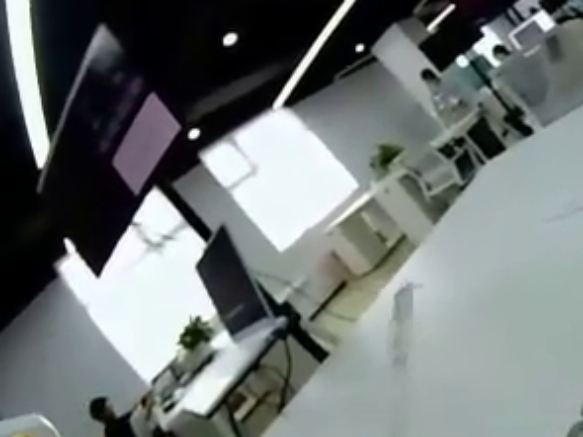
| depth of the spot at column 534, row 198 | 63.0cm |
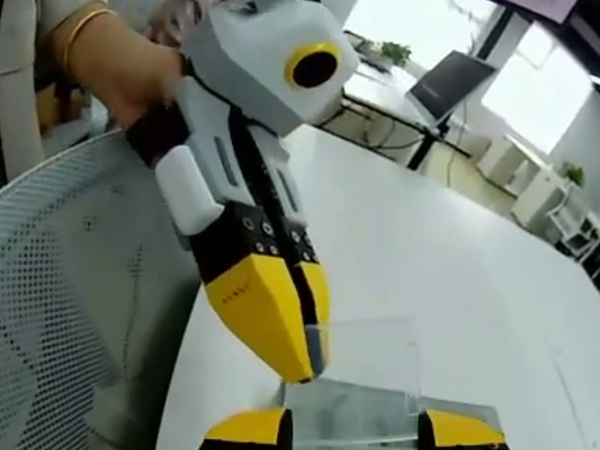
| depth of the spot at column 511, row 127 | 421.6cm |
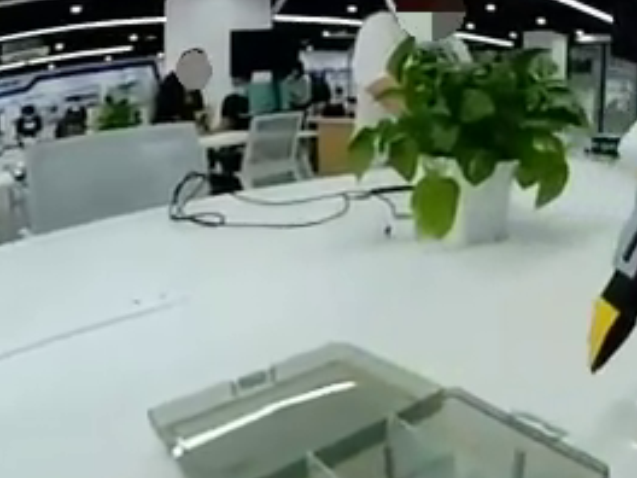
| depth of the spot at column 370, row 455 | 26.4cm |
